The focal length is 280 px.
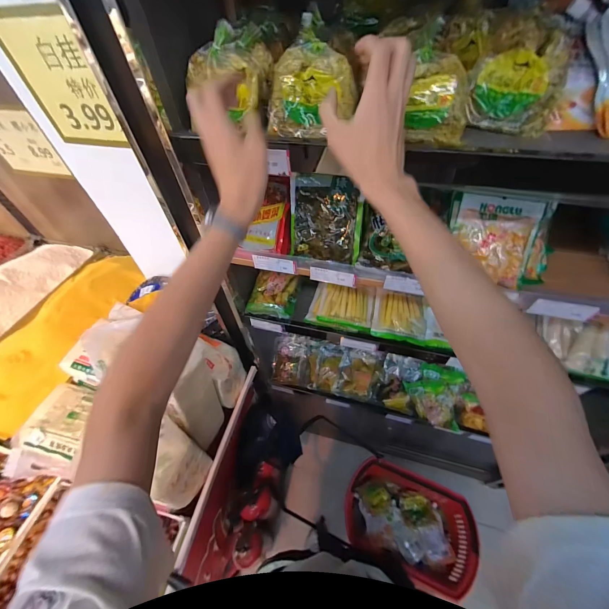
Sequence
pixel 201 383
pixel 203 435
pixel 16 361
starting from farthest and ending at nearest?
pixel 16 361 > pixel 203 435 > pixel 201 383

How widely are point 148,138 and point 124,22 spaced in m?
0.14

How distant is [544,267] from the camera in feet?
1.74

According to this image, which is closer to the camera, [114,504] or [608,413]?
[114,504]

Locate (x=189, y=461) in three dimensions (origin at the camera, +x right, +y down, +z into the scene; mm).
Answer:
(-286, 390, 693)

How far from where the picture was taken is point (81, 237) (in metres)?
1.41

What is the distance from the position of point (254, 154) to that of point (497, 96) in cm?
35.7

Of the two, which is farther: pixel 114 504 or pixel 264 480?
pixel 264 480

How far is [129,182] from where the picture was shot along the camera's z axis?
850 millimetres

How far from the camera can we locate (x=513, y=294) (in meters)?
0.49

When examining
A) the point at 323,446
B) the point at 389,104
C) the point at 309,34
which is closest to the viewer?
the point at 389,104

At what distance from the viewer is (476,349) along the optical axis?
25.9cm

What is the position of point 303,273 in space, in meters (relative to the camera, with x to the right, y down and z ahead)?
(-0.003, -0.066, 0.595)

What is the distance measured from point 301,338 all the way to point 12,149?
126.1 centimetres

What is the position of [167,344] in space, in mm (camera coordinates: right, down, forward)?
(-147, 43, 300)

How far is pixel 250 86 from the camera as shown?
1.315ft

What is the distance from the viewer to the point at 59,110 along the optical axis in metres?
0.64

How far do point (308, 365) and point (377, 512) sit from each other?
0.65m

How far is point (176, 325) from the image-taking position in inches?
12.03

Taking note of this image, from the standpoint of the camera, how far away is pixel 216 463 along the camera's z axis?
0.82 metres

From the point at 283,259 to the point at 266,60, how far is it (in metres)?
0.32

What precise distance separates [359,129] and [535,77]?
272mm

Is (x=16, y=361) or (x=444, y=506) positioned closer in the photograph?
(x=16, y=361)
